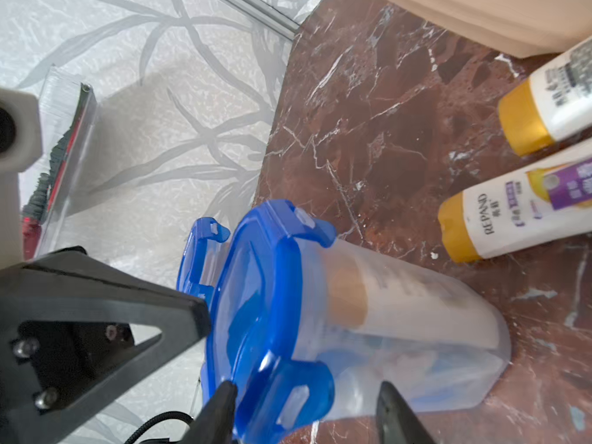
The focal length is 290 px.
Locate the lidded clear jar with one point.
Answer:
[460, 379]

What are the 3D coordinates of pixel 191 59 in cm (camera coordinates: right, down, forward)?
(-22.4, -32.8, 64.6)

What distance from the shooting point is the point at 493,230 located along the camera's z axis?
161mm

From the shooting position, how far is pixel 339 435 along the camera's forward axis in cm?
25.7

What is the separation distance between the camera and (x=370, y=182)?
1.001 feet

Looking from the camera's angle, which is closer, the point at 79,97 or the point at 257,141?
the point at 79,97

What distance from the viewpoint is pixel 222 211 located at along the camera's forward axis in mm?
695

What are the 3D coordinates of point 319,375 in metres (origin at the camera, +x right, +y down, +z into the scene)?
(0.008, 0.049, 0.101)

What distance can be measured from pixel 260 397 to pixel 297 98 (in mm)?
538

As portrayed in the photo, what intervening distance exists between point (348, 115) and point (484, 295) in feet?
0.869

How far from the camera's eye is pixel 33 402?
4.58 inches

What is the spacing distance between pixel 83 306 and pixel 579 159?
22.0 cm

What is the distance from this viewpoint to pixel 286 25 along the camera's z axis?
69.2cm

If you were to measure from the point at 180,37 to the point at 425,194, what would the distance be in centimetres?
63.1

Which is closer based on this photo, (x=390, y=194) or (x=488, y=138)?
(x=488, y=138)

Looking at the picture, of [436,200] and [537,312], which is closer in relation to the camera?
[537,312]

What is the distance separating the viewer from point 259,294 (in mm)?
113

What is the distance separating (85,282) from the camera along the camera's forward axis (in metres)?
0.124
